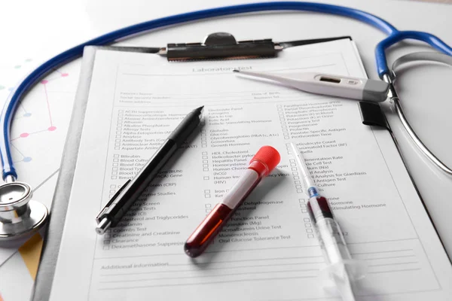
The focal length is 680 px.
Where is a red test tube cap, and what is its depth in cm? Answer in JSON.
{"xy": [266, 159], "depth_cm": 45.7}
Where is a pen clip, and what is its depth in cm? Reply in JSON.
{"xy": [111, 202], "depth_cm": 43.5}
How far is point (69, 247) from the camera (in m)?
0.420
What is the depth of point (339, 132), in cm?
49.4
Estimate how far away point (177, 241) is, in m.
0.423
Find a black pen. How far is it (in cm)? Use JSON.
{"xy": [145, 174], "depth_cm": 45.1}
